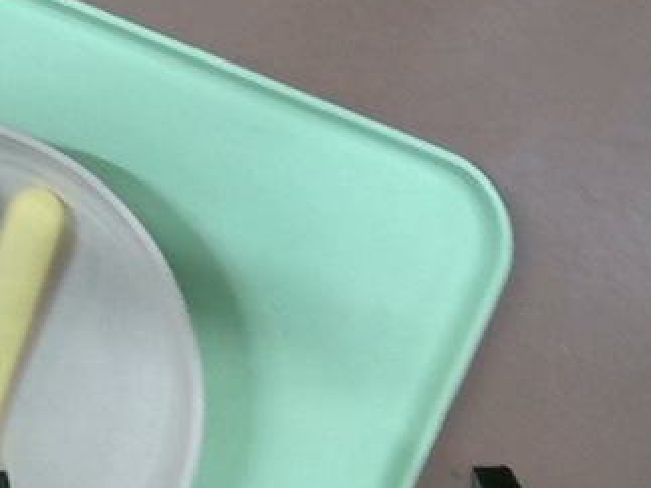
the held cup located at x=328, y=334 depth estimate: Not found
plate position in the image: x=91, y=402
